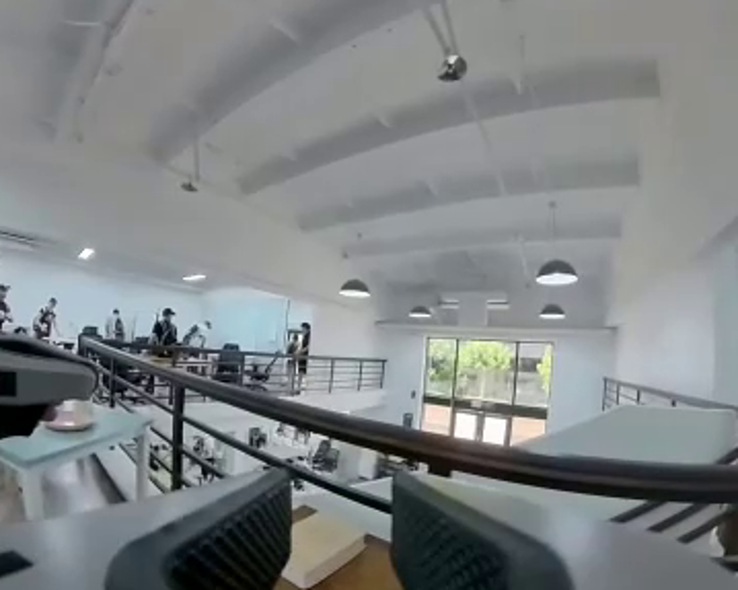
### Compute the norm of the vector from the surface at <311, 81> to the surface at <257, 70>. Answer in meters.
Estimated: 0.51m.

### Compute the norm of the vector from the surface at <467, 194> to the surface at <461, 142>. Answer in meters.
Estimated: 0.95m.

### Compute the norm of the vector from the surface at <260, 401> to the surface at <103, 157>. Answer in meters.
Estimated: 4.22m.

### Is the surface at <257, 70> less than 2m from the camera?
no

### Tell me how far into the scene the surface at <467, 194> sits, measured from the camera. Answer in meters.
Looks like 4.30m.

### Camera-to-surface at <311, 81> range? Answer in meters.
Roughly 2.67m from the viewpoint.

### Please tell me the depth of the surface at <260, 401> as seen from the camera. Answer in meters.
Its depth is about 1.05m.

